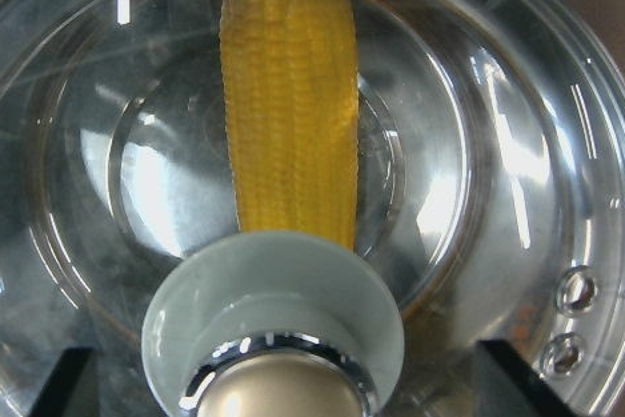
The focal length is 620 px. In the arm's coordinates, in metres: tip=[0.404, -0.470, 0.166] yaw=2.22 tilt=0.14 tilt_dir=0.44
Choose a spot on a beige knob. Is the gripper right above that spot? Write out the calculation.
Beige knob: pixel (287, 397)
Where the gripper would land: (281, 355)
Offset right in the image ~ 0.001 m
Offset up in the image ~ 0.004 m
Image right, in the arm's axes = (cos(yaw), sin(yaw)) = (cos(2.22), sin(2.22)) = (-0.605, 0.797)
Image up, in the arm's axes = (-sin(yaw), cos(yaw)) = (-0.797, -0.605)
Move = offset right * image right + offset up * image up = 0.001 * (-0.605, 0.797) + 0.004 * (-0.797, -0.605) = (-0.004, -0.002) m
New position = tip + move = (0.404, -0.470) + (-0.004, -0.002) = (0.400, -0.472) m
Length of the move = sqrt((-0.004)**2 + (-0.002)**2) = 0.004 m
Lined up (within 0.02 m)? 0.004 < 0.02, so yes
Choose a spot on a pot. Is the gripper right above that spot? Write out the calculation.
Pot: pixel (55, 173)
Where the gripper would land: (281, 355)
Offset right in the image ~ -0.088 m
Offset up in the image ~ 0.019 m
Image right, in the arm's axes = (cos(yaw), sin(yaw)) = (cos(2.22), sin(2.22)) = (-0.605, 0.797)
Image up, in the arm's axes = (-sin(yaw), cos(yaw)) = (-0.797, -0.605)
Move = offset right * image right + offset up * image up = -0.088 * (-0.605, 0.797) + 0.019 * (-0.797, -0.605) = (0.038, -0.082) m
New position = tip + move = (0.404, -0.470) + (0.038, -0.082) = (0.442, -0.552) m
Length of the move = sqrt(0.038**2 + (-0.082)**2) = 0.090 m
Lined up (within 0.02 m)? 0.090 >= 0.02, so no
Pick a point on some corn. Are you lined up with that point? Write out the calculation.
Corn: pixel (289, 61)
Where the gripper would land: (281, 355)
Offset right in the image ~ 0.006 m
Offset up in the image ~ 0.067 m
Image right, in the arm's axes = (cos(yaw), sin(yaw)) = (cos(2.22), sin(2.22)) = (-0.605, 0.797)
Image up, in the arm's axes = (-sin(yaw), cos(yaw)) = (-0.797, -0.605)
Move = offset right * image right + offset up * image up = 0.006 * (-0.605, 0.797) + 0.067 * (-0.797, -0.605) = (-0.057, -0.036) m
New position = tip + move = (0.404, -0.470) + (-0.057, -0.036) = (0.347, -0.506) m
Length of the move = sqrt((-0.057)**2 + (-0.036)**2) = 0.067 m
Lined up (within 0.02 m)? 0.067 >= 0.02, so no
